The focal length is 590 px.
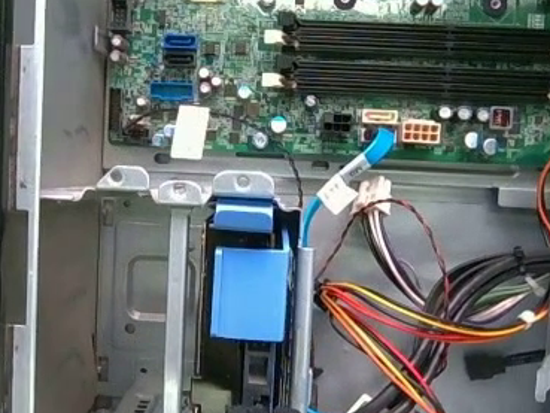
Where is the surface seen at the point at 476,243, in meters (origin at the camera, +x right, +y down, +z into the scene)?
(0.106, 0.020, 0.322)

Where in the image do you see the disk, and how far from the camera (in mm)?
(251, 288), 167 mm

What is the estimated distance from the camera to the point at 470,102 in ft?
1.00

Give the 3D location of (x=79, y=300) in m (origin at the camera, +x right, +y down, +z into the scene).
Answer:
(-0.096, 0.046, 0.282)

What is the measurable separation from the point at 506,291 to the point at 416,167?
0.08 metres

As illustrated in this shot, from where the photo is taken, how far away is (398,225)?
0.32 m

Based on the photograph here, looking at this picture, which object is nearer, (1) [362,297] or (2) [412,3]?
(1) [362,297]

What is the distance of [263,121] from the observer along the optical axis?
0.30m

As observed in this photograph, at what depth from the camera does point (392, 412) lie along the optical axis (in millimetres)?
256

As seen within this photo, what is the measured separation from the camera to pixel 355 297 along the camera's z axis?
26.8cm

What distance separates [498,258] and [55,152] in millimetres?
201

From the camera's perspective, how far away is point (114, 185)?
0.16m

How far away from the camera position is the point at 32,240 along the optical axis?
6.15 inches

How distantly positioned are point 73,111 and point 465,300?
19.7 centimetres

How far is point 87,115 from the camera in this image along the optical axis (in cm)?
27.4

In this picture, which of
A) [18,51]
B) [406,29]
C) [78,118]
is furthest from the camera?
[406,29]

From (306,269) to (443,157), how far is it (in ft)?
0.52

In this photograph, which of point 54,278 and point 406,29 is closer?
point 54,278
